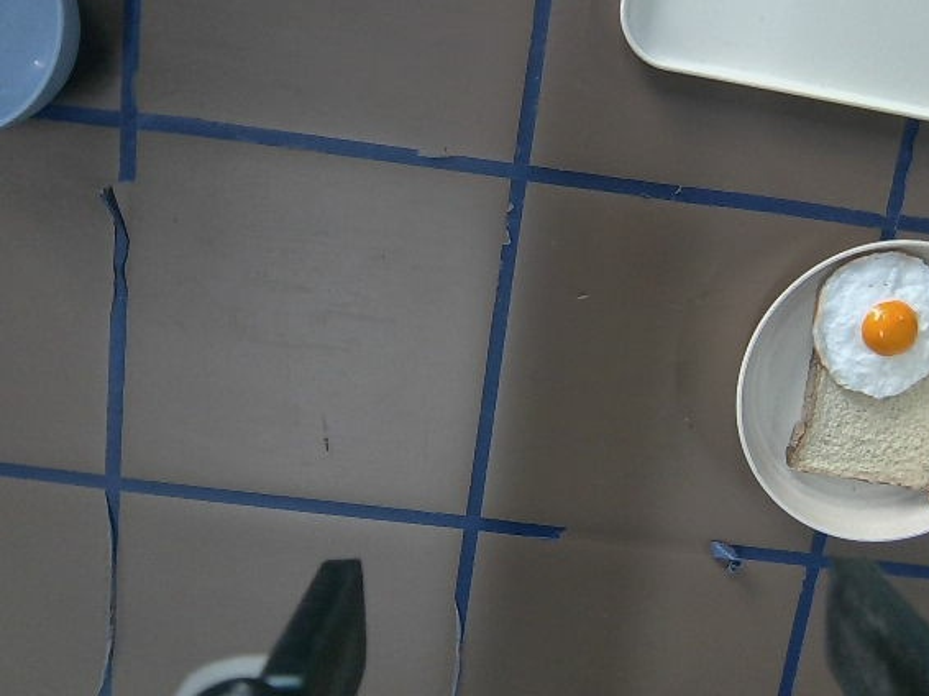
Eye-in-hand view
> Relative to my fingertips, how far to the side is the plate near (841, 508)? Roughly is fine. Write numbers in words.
Right: twenty centimetres.
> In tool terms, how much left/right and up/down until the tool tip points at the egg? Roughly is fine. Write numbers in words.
Right: twenty centimetres, up: one centimetre.
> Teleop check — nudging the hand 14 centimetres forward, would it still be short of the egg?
Yep.
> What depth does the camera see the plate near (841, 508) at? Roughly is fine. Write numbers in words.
Fifty-one centimetres.
